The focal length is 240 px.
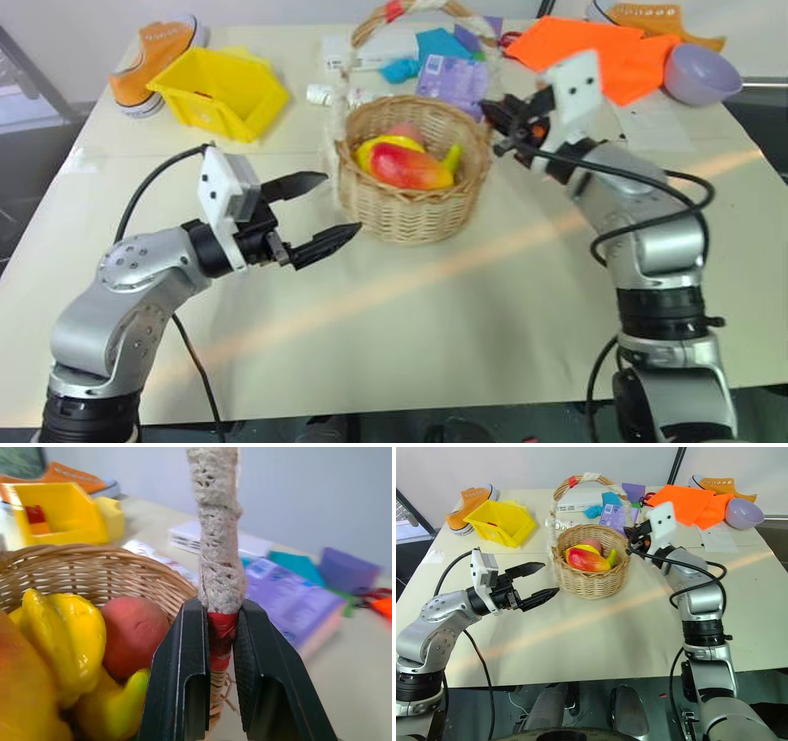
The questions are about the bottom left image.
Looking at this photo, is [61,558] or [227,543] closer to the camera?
[227,543]

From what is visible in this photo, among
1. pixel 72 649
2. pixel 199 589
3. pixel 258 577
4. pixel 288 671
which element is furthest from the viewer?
pixel 258 577

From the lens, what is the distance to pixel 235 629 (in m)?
0.082

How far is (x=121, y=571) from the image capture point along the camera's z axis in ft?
0.763

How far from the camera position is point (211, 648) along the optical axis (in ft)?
0.280

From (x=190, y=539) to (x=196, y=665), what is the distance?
0.404 meters

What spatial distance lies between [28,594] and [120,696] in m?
0.093

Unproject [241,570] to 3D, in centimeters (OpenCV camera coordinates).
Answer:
(1.6, -0.7, 7.7)

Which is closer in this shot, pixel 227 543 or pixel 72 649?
pixel 227 543

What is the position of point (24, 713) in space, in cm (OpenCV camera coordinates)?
(-7.7, 5.5, 11.0)

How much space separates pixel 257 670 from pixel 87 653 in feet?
0.427

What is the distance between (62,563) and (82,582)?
2.5cm

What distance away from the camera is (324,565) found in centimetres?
41.7

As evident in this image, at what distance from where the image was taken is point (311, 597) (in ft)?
0.886

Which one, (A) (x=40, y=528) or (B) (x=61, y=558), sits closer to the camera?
(B) (x=61, y=558)

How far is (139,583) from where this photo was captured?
0.234 m

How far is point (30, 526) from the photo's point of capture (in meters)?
0.396

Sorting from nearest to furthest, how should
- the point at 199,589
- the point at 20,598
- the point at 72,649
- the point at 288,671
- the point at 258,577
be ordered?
the point at 288,671 < the point at 199,589 < the point at 72,649 < the point at 20,598 < the point at 258,577

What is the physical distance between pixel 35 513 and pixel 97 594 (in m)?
0.280

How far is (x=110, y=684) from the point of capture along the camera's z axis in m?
0.172

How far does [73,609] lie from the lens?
6.83 inches

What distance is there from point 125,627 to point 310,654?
0.216 metres

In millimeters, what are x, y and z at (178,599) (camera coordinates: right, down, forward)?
(-13, 5, 218)
